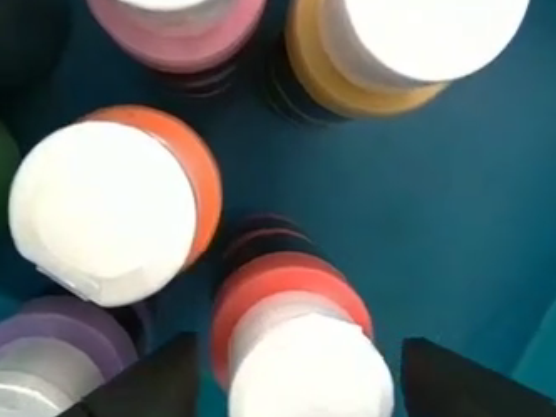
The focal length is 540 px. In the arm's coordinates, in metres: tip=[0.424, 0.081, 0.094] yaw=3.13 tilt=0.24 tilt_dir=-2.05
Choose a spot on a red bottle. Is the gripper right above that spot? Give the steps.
Red bottle: pixel (290, 350)
Going straight down, the gripper lands at: (302, 357)
Gap right in the image ≈ -0.007 m
Gap up in the image ≈ 0.009 m
Image right, in the arm's axes = (cos(yaw), sin(yaw)) = (cos(3.13), sin(3.13)) = (-1.000, 0.012)
Image up, in the arm's axes = (-sin(yaw), cos(yaw)) = (-0.012, -1.000)
Move = gap right · image right + gap up · image up = -0.007 · (-1.000, 0.012) + 0.009 · (-0.012, -1.000) = (0.007, -0.009) m
Target = tip + move = (0.424, 0.081) + (0.007, -0.009) = (0.431, 0.072) m
Length of the move = √(0.007² + (-0.009)²) = 0.011 m
Lined up (within 0.02 m)? 0.011 < 0.02, so yes
